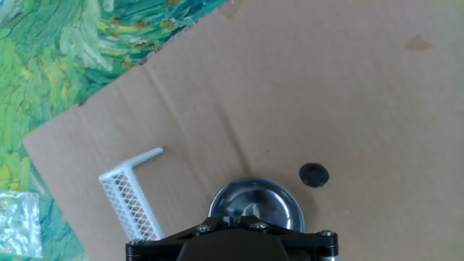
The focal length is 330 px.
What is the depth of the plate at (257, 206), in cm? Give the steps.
True size ≈ 6.9 cm
Opposite edges: (216, 196), (300, 208)
Size in pixels = √((300 − 216)² + (208 − 196)²) = 85 px
Depth = focal length × true size ÷ size in pixels = 330 × 6.9 ÷ 85 = 26.8 cm
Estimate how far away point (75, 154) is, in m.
0.311
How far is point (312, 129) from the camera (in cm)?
26.1
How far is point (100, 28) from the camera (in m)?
0.296
